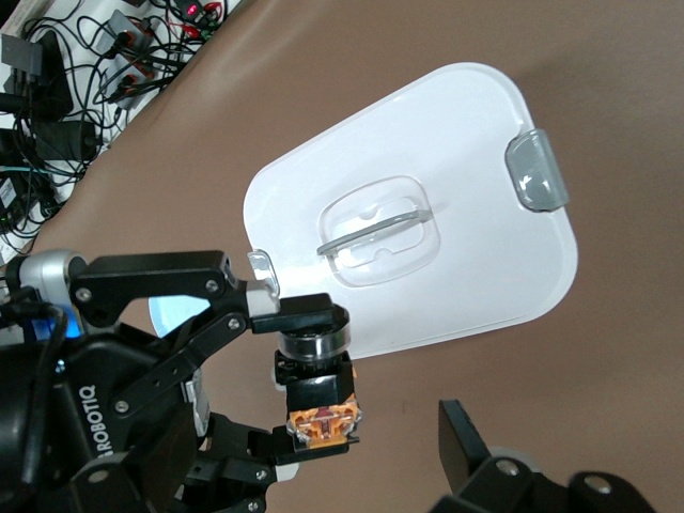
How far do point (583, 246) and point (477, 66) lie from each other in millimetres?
243

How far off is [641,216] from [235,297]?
434mm

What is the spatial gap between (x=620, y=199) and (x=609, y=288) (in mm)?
97

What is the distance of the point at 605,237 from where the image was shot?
17.73 inches

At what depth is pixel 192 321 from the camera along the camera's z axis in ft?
0.735

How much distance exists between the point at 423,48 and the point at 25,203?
1.059 metres

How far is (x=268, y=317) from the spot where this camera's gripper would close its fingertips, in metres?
0.070

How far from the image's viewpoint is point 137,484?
0.110 meters

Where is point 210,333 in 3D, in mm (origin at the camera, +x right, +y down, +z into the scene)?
(-69, 39, 211)

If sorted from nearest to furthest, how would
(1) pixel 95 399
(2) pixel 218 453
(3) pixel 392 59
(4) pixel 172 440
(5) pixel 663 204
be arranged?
1. (4) pixel 172 440
2. (1) pixel 95 399
3. (2) pixel 218 453
4. (5) pixel 663 204
5. (3) pixel 392 59

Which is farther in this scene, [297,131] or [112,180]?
[112,180]

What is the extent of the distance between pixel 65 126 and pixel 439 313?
939mm

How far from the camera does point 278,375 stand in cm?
24.5

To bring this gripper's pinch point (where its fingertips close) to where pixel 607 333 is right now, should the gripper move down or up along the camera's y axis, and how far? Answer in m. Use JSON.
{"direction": "down", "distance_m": 0.025}

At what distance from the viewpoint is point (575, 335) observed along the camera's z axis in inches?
18.79

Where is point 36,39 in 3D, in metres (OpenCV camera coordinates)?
(-0.718, -0.512, 0.959)

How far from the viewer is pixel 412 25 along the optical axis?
524mm

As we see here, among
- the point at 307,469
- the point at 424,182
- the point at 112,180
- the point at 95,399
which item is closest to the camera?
the point at 95,399

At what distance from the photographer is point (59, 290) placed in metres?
0.201

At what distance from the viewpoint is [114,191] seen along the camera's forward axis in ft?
2.876

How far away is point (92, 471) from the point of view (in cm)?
10.4

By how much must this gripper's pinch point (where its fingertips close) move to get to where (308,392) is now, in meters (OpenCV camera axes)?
(-0.010, 0.018, 0.074)

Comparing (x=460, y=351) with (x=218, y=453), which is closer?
(x=218, y=453)

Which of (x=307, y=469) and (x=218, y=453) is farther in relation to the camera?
(x=307, y=469)

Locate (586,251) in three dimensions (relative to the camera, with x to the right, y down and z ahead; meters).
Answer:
(0.272, -0.007, 0.461)

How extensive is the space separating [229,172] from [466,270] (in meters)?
0.477

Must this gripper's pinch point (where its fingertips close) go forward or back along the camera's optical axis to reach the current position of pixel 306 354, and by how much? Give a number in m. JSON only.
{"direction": "forward", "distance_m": 0.067}
